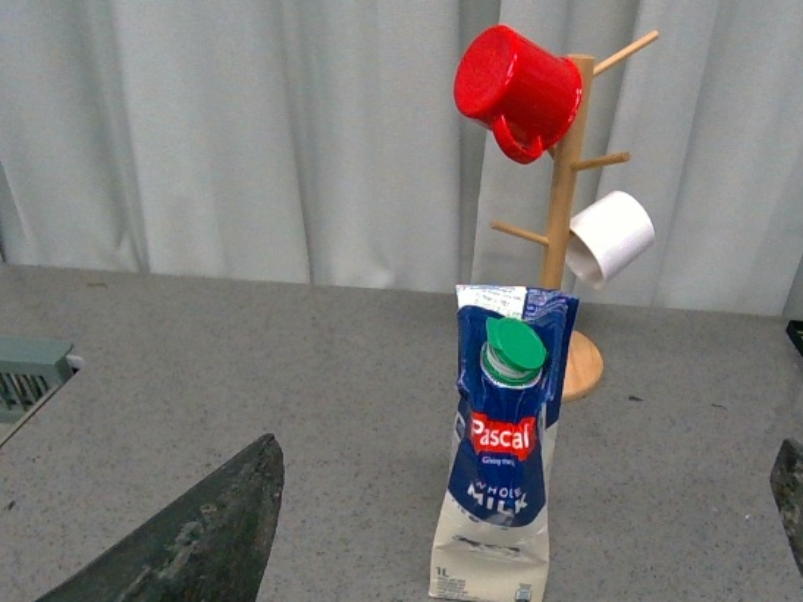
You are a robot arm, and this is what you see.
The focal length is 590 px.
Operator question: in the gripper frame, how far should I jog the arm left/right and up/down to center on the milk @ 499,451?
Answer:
0.4 cm right; 11.5 cm down
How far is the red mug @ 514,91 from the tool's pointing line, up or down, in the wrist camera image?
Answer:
2.0 cm up
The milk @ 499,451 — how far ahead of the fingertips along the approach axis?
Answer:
13.9 cm
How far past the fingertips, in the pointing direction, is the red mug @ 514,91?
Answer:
35.3 cm
